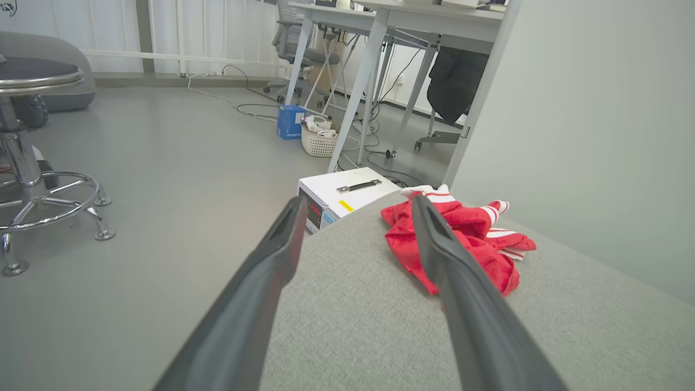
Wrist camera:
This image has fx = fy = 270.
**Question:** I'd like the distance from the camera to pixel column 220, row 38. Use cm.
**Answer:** Roughly 252.2 centimetres.

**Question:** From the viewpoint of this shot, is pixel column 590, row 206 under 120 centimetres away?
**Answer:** Yes

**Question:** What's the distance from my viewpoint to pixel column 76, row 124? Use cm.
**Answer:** Somewhere near 143.1 centimetres.

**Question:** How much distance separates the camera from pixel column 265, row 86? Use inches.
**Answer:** That's 113.8 inches.

